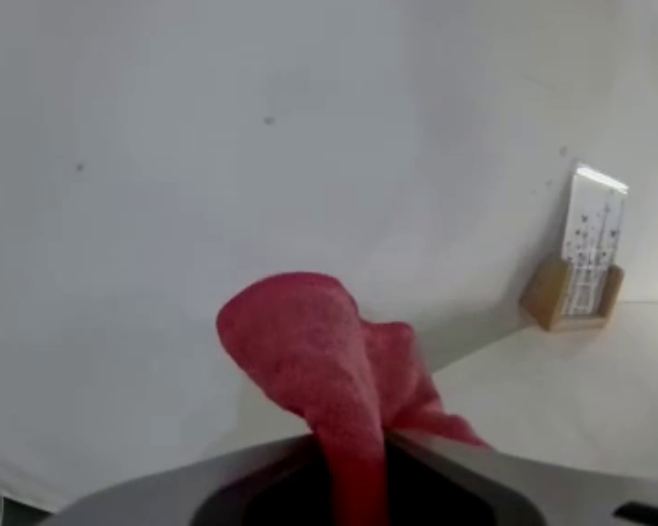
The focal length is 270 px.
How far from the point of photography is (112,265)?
15.9 cm

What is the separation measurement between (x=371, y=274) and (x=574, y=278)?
195 mm

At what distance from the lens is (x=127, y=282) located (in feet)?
0.55

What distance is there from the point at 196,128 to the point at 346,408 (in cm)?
15.0

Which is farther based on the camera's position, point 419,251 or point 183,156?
point 419,251

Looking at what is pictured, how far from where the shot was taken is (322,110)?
0.14 metres

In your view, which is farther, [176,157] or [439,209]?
[439,209]

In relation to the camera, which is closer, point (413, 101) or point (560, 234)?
point (413, 101)

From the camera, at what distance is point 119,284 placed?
0.543 ft

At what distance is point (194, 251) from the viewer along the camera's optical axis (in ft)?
0.54

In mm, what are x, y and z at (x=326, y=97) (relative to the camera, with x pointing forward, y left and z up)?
(136, 3, 86)

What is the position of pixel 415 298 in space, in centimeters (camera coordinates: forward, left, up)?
(20.5, -6.7, -2.7)

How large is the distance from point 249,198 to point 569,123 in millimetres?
227

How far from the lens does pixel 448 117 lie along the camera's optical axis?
147mm

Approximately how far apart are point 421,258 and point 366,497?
153mm

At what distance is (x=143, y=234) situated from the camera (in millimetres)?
155

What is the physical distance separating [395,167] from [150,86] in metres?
0.14

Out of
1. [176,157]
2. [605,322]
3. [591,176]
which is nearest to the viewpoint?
[176,157]

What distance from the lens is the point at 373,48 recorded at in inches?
4.95

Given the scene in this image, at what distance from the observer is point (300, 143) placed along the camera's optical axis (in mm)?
146

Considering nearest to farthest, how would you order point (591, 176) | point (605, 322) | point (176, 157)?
point (176, 157), point (591, 176), point (605, 322)

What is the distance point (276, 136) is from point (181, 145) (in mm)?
51

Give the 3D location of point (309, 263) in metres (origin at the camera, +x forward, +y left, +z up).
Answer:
(0.181, 0.013, 0.000)
